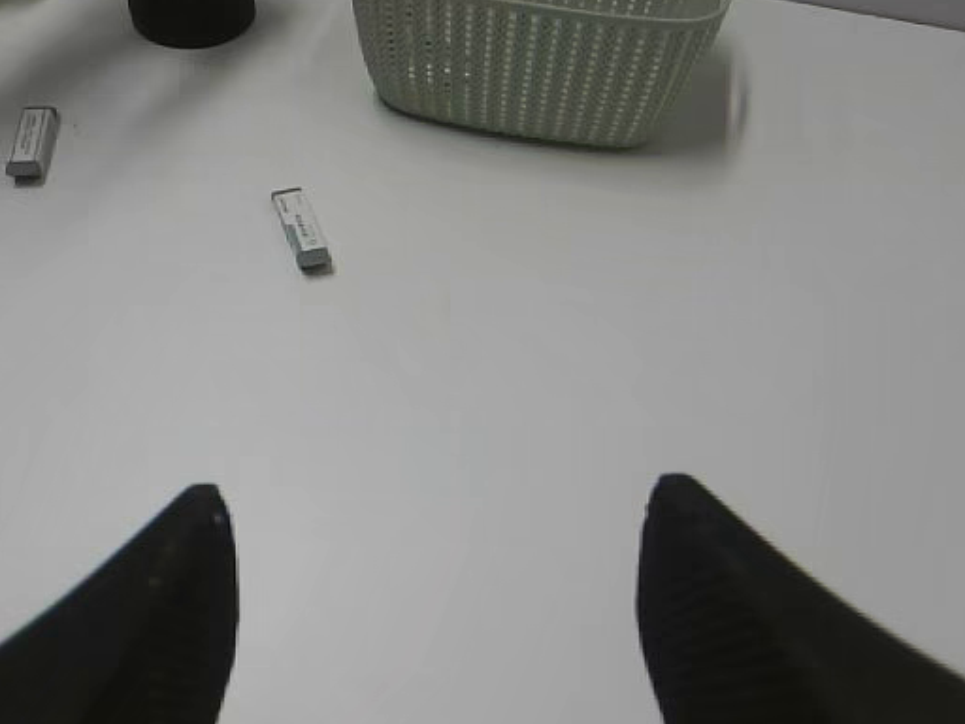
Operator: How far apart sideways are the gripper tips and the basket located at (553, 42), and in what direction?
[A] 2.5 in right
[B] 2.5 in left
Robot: A
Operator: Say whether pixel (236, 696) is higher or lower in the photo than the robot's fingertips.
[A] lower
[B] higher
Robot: A
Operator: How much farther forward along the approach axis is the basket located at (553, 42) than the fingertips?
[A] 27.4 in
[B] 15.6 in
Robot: B
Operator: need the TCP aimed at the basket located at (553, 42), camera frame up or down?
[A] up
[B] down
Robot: A
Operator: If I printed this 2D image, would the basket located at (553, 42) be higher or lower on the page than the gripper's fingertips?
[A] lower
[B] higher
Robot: B
